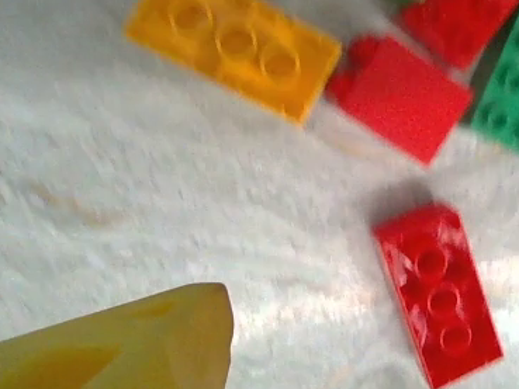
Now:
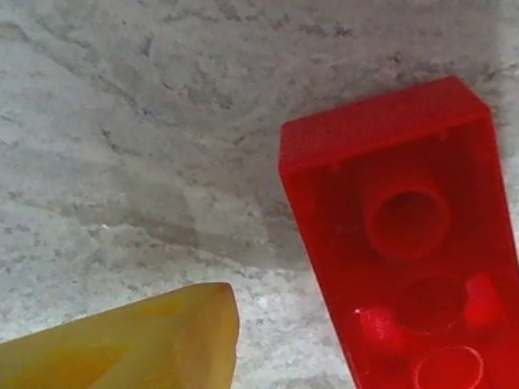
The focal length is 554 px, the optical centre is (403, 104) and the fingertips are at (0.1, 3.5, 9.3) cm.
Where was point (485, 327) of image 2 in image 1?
[470, 310]
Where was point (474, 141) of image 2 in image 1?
[454, 226]
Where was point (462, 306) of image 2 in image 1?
[458, 300]
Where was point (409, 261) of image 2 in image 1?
[434, 280]
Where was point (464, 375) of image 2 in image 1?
[463, 339]
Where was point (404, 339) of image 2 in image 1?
[434, 321]
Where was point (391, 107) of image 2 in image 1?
[418, 216]
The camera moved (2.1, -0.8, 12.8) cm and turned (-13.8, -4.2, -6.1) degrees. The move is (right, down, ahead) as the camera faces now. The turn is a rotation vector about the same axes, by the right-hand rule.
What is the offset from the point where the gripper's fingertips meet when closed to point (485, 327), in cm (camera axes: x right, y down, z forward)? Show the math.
In image 1: (470, 310)
Lens distortion: small
Corrected for the turn = (470, 310) rotated by (13.8, 4.2, 6.1) degrees = (492, 177)
Shift in y = 177 - 327 = -150 px
Pixels from centre = 177 - 104 = 73 px
Depth = (focal length * move down - pixels from centre * move ahead) / shift = (554 * (-0.8) - 73 * 12.8) / (-150) = (-443.2 - 934.4) / (-150) = -1377.6 / (-150) = 9.2 cm
Right of the camera = (x - centre x) * depth / focal length = (485 - 403) * 9.2 / 554 = 1.4 cm
Down from the camera = (y - centre y) * depth / focal length = (327 - 104) * 9.2 / 554 = 3.7 cm
Offset = (right, down, depth) - fingertips = (1.4, 3.7, 9.2) - (0.1, 3.5, 9.3) = (1.3, 0.2, -0.1) cm
Would the fingertips close on that exact spot? yes
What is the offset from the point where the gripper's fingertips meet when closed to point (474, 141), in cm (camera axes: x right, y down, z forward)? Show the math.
In image 1: (454, 226)
Lens distortion: small
Corrected for the turn = (454, 226) rotated by (13.8, 4.2, 6.1) degrees = (488, 98)
Shift in y = 98 - 141 = -43 px
Pixels from centre = 98 - 104 = -6 px
Depth = (focal length * move down - pixels from centre * move ahead) / shift = (554 * (-0.8) - (-6) * 12.8) / (-43) = (-443.2 - (-76.8)) / (-43) = -366.4 / (-43) = 8.5 cm
Right of the camera = (x - centre x) * depth / focal length = (474 - 403) * 8.5 / 554 = 1.1 cm
Down from the camera = (y - centre y) * depth / focal length = (141 - 104) * 8.5 / 554 = 0.6 cm
Offset = (right, down, depth) - fingertips = (1.1, 0.6, 8.5) - (0.1, 3.5, 9.3) = (1.0, -2.9, -0.8) cm
Would the fingertips close on that exact spot? no
